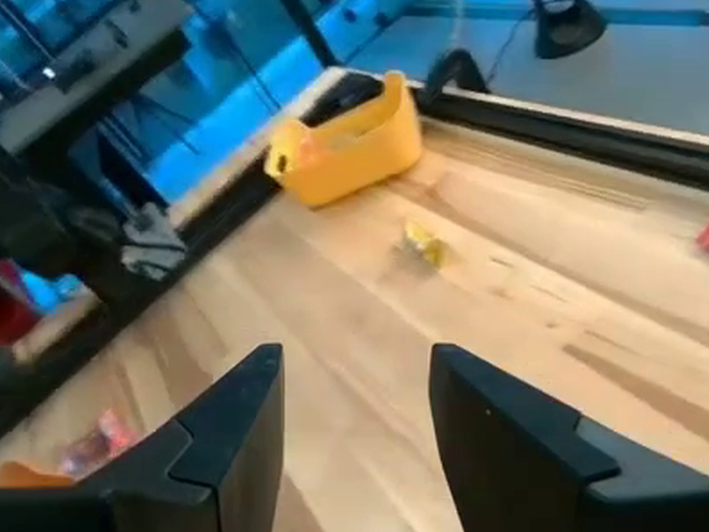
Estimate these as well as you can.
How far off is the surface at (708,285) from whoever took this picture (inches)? About 13.4 inches from the camera.
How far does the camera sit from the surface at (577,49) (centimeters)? Approximately 213.3 centimeters.
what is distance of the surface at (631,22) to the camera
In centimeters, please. About 209.7 centimeters from the camera.
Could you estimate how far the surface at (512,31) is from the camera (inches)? It's 97.4 inches away.
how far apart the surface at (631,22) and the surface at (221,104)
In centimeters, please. My estimate is 227.8 centimeters.
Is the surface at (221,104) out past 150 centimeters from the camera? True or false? True
